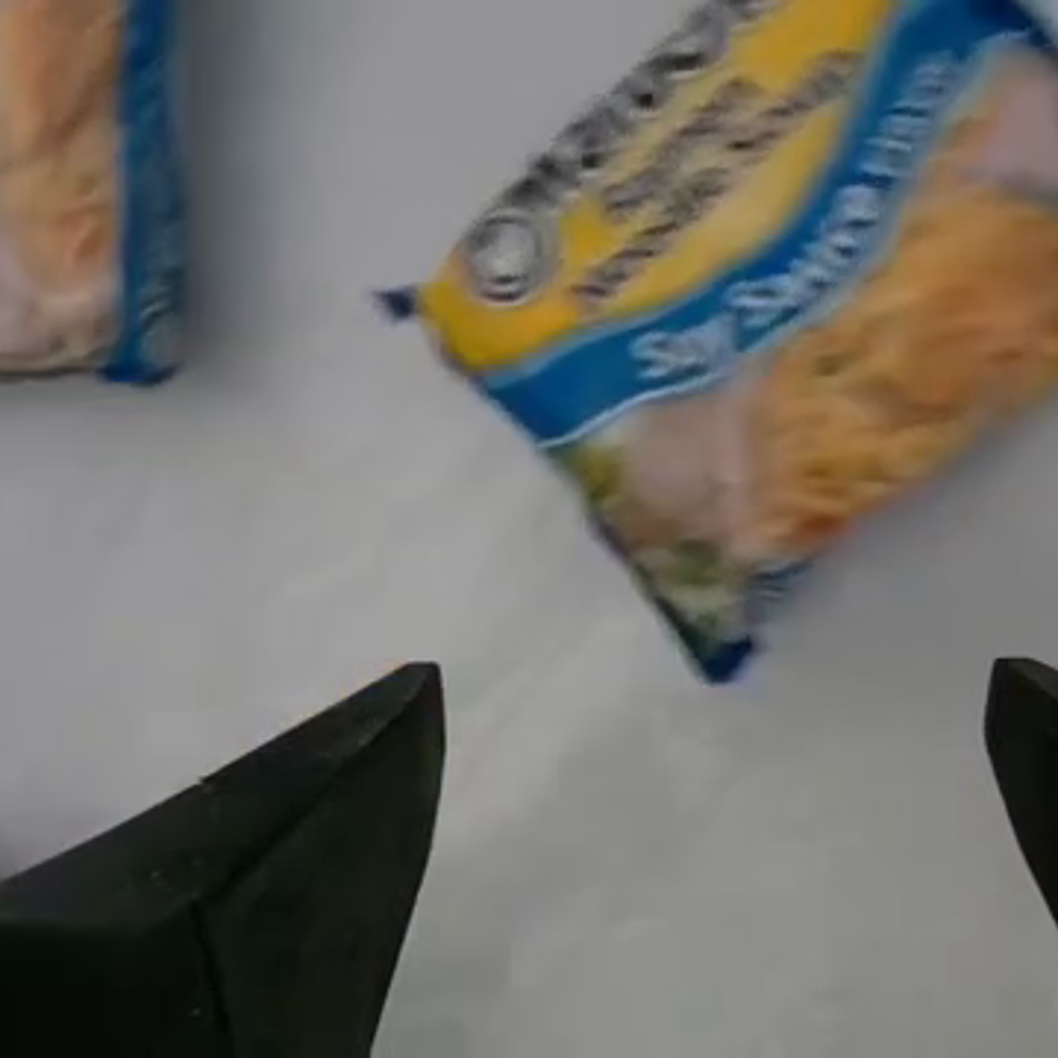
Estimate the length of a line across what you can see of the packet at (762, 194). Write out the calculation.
Real size ≈ 9.6 cm
Endpoints: (646, 60), (973, 437)
Size in pixels = √((973 - 646)² + (437 - 60)²) = 499 px
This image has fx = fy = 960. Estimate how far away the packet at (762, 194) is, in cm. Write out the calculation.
Distance from the camera = focal length × real size / size in pixels = 960 × 9.6 / 499 = 18.5 cm
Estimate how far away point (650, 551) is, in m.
0.185
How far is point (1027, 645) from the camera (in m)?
0.197
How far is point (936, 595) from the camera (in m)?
0.202
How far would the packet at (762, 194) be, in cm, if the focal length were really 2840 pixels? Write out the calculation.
Distance from the camera = focal length × real size / size in pixels = 2840 × 9.6 / 499 = 54.6 cm
